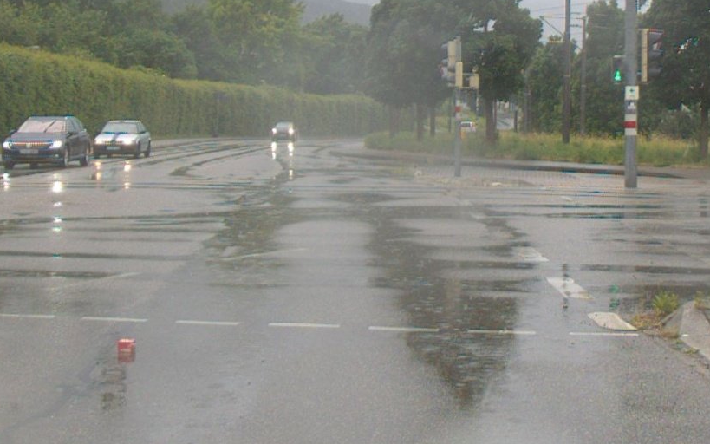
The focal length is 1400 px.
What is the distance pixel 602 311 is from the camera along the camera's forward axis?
422 inches

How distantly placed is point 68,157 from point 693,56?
65.9ft

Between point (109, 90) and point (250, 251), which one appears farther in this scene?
point (109, 90)

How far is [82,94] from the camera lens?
68.7m

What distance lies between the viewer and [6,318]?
10.3 meters

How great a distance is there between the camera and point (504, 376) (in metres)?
8.18

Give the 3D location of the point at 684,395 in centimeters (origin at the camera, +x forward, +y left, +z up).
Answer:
(773, -180, -90)

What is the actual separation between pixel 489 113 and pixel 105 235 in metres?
39.0

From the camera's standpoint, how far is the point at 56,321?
33.4ft

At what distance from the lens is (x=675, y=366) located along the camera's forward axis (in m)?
8.53

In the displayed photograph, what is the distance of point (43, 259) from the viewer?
14.4 metres

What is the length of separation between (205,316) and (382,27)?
53794mm

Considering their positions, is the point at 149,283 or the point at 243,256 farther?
the point at 243,256

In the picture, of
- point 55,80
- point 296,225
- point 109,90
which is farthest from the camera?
point 109,90

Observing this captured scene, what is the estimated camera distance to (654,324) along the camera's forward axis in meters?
10.3

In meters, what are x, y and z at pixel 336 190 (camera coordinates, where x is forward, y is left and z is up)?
(27.65, 0.36, 0.59)

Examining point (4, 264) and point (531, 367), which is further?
point (4, 264)

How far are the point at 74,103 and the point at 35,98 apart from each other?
789cm

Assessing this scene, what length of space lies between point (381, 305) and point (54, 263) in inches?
160

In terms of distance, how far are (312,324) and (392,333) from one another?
0.75 meters

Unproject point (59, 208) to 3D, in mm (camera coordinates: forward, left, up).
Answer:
(21673, 4552, 201)

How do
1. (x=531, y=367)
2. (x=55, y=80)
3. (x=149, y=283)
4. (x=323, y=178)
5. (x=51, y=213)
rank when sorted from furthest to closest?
(x=55, y=80), (x=323, y=178), (x=51, y=213), (x=149, y=283), (x=531, y=367)

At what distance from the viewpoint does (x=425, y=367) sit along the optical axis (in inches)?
333
